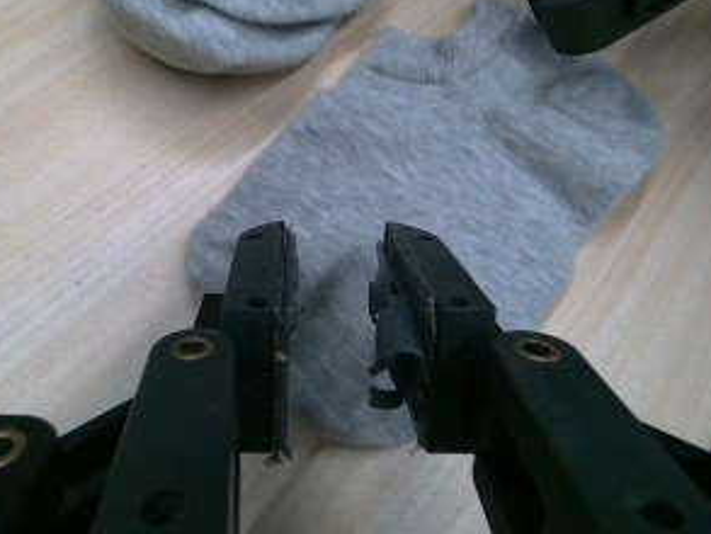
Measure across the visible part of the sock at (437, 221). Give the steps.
True size ≈ 7.8 cm
Edge pixels: (313, 97), (539, 323)
Apparent size = sqrt((539 - 313)^2 + (323 - 97)^2) = 320 px
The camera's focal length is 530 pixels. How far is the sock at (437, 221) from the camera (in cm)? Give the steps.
Distance from the camera = focal length * true size / apparent size = 530 * 7.8 / 320 = 12.9 cm
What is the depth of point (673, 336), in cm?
13.0
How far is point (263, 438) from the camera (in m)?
0.07
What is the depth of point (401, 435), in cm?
10.8
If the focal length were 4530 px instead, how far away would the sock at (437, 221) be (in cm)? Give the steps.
Distance from the camera = focal length * true size / apparent size = 4530 * 7.8 / 320 = 110.4 cm
